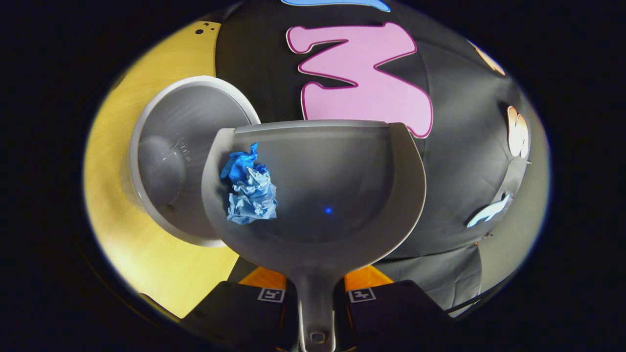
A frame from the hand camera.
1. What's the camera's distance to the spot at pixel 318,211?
15.3 centimeters
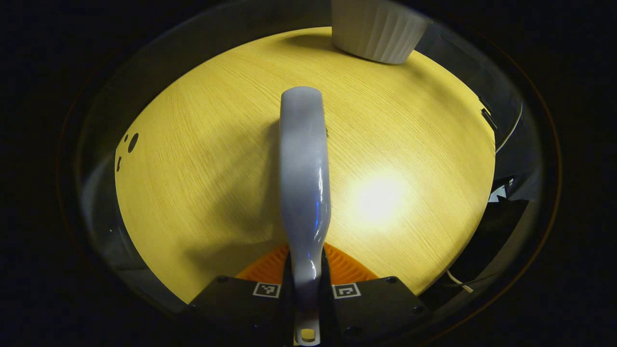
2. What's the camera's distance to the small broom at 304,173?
8.9 centimeters
